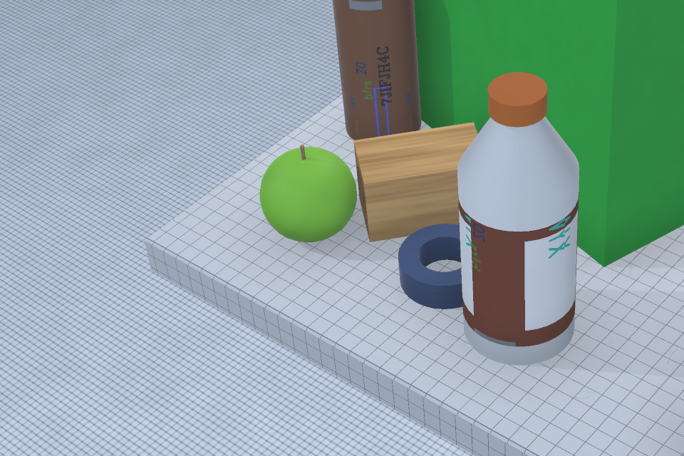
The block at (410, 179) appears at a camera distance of 84.0 centimeters.
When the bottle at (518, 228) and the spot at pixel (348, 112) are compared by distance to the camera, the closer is the bottle at (518, 228).
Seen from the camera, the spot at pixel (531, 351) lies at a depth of 76.9 centimeters.
